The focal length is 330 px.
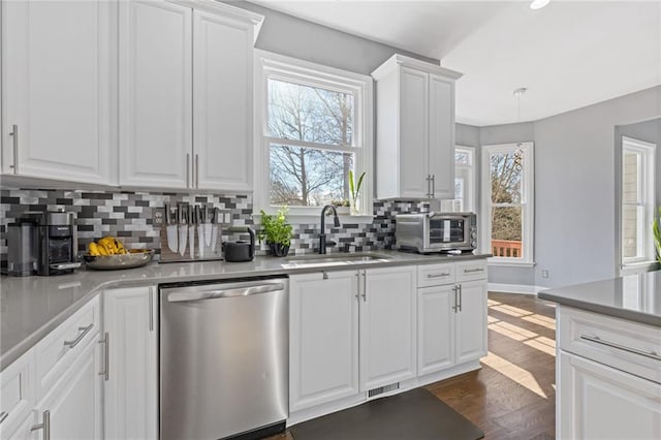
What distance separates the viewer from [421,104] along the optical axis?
2.90 metres

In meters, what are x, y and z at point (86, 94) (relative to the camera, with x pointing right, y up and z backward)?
(-1.22, 0.62, -1.64)

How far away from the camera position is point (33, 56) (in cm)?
138

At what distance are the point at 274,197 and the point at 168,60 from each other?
3.86ft

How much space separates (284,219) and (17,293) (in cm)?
155

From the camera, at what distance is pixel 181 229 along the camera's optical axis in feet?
7.27

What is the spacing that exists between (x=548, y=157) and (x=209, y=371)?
5.62m

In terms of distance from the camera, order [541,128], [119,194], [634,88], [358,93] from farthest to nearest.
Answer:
[541,128]
[634,88]
[358,93]
[119,194]

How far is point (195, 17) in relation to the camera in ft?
6.61

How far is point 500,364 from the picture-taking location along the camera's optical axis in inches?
110

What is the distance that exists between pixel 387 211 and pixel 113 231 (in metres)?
2.20

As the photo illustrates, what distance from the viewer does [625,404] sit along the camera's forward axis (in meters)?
1.07

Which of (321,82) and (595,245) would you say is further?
(595,245)

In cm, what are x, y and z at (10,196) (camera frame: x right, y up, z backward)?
(-172, 12, -177)

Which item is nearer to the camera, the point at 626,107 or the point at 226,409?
the point at 226,409

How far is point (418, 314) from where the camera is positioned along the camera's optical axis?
2369 mm

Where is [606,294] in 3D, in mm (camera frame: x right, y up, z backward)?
(1029, -279, -1227)

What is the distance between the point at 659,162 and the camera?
516 cm

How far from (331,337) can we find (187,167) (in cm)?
136

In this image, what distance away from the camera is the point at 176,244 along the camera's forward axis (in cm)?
220

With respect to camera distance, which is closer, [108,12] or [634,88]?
[108,12]

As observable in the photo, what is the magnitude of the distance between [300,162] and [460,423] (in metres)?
2.17

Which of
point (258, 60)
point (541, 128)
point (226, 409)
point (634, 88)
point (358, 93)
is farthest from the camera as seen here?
point (541, 128)
